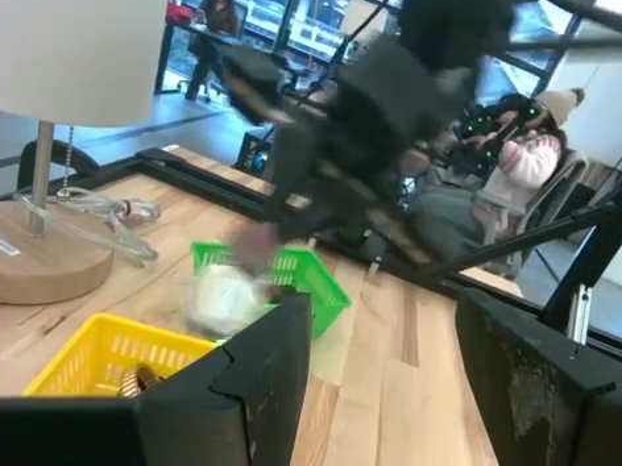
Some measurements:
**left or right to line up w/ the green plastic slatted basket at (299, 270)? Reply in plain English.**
The side of the gripper that the green plastic slatted basket at (299, 270) is on is the left.

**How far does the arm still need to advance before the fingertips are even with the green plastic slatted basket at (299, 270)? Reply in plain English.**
Ignoring sideways offset, the green plastic slatted basket at (299, 270) is ahead of the fingertips along the gripper's pointing direction by 39.5 cm.

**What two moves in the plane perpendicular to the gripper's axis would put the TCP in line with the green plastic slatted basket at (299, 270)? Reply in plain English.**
The in-plane displacement from the gripper axis to the green plastic slatted basket at (299, 270) amounts to 7.6 cm to the left and 17.3 cm down.

